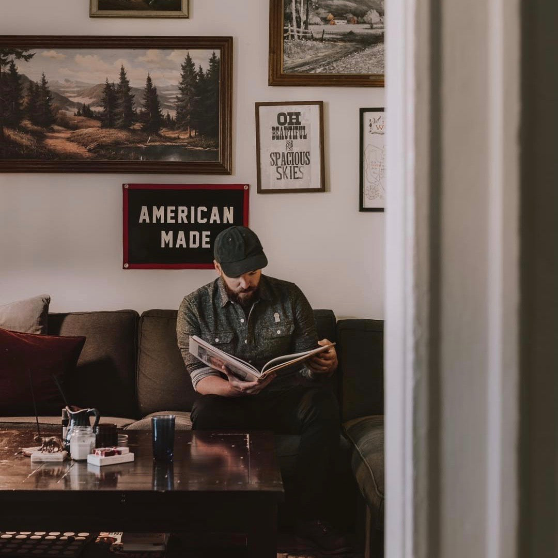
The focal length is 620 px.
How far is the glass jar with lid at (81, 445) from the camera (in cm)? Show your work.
Edges: (82, 426), (82, 461)
Physical size ≈ 9.5 cm
Apparent size = 461 − 426 = 35 px
Depth = focal length × physical size ÷ apparent size = 620 × 9.5 ÷ 35 = 168.3 cm
